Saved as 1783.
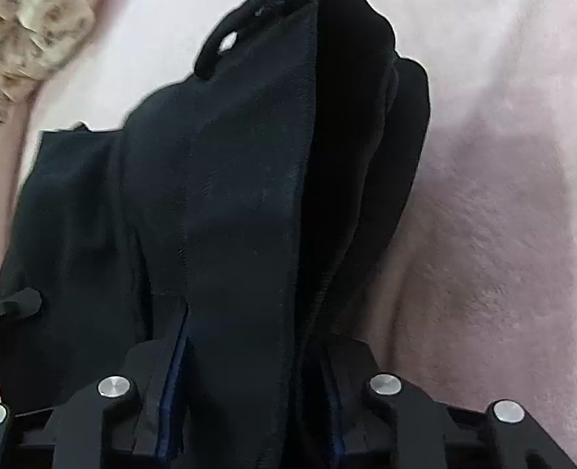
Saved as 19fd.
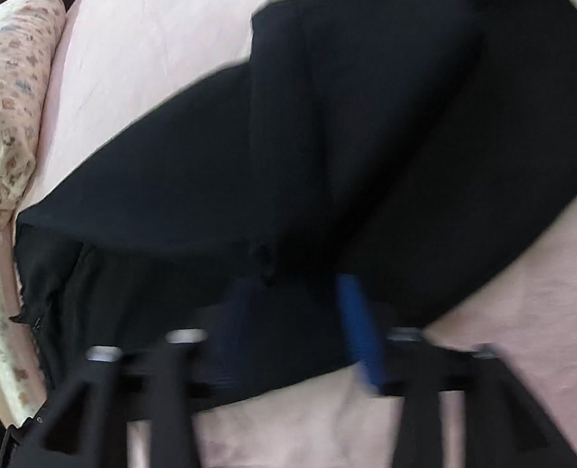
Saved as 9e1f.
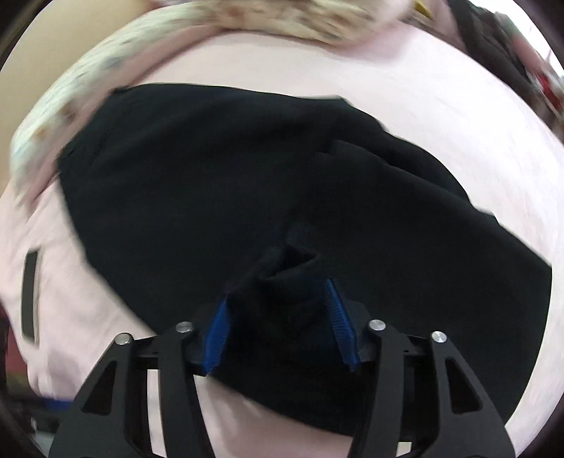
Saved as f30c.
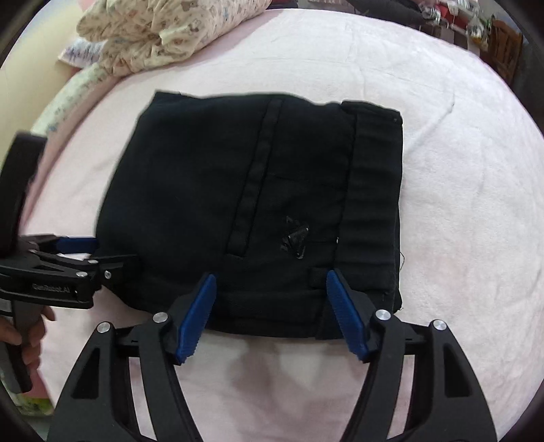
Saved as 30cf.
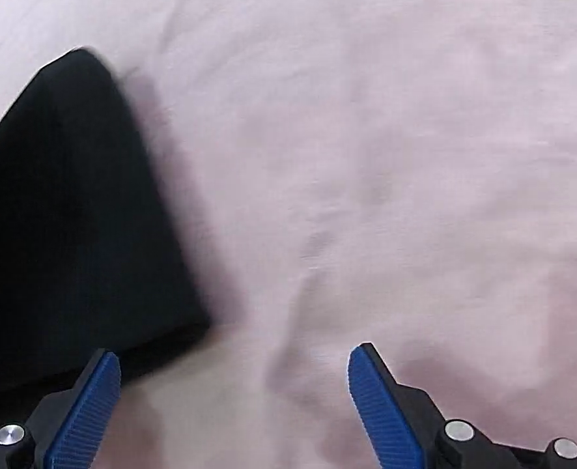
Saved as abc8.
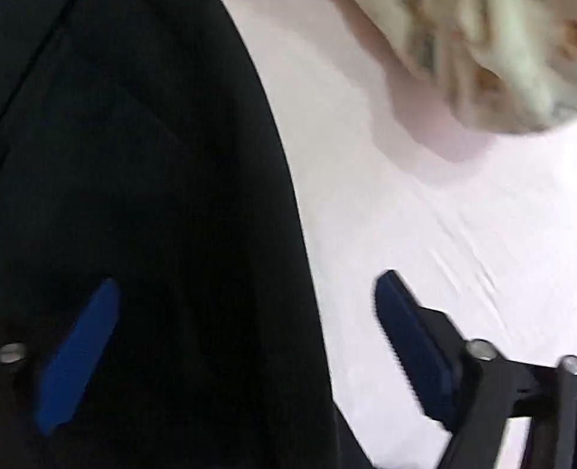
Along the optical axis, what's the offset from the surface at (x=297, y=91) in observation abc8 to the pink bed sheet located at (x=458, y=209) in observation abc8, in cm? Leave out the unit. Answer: 8.1
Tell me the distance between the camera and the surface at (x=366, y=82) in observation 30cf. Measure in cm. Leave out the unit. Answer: 17.3
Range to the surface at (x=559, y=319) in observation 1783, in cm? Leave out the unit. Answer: 11.1
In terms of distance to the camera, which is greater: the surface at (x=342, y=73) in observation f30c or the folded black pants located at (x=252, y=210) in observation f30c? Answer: surface at (x=342, y=73) in observation f30c
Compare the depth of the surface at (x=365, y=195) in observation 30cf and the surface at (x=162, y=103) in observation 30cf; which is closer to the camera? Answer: surface at (x=365, y=195) in observation 30cf
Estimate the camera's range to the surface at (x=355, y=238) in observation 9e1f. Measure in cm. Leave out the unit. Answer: 14.2
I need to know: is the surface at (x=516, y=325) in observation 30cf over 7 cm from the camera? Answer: Yes.
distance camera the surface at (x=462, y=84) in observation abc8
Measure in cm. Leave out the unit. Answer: 14.9
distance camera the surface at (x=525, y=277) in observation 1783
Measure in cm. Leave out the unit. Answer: 12.1
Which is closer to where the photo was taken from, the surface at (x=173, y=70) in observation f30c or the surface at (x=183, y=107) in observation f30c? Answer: surface at (x=183, y=107) in observation f30c
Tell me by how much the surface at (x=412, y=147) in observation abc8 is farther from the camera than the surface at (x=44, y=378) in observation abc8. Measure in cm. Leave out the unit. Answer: 17.6
